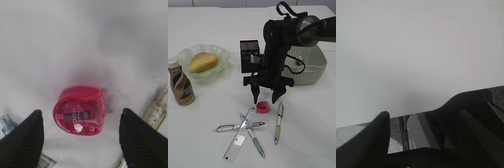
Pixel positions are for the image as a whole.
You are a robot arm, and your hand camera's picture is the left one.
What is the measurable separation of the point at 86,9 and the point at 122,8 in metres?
0.024

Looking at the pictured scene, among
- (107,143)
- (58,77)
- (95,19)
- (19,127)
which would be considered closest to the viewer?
(19,127)

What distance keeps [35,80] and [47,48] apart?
0.098 ft

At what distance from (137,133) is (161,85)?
60mm

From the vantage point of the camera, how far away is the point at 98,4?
0.380 ft

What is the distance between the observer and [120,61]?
131 mm

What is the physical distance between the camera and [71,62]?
0.136 meters

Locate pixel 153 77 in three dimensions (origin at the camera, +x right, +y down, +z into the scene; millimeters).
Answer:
(52, -5, 133)

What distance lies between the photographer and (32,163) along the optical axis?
9.7cm

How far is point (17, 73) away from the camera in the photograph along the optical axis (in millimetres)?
146

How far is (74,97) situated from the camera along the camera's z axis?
131 millimetres

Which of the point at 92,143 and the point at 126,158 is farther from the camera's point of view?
the point at 92,143

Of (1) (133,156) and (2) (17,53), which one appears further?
(2) (17,53)

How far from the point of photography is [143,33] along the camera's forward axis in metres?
0.120

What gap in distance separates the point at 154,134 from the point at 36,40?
0.101m

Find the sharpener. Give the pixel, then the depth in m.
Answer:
(80, 111), 0.134 m

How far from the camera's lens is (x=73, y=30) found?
0.411ft

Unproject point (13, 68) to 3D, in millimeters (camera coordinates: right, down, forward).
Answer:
(-58, -13, 144)
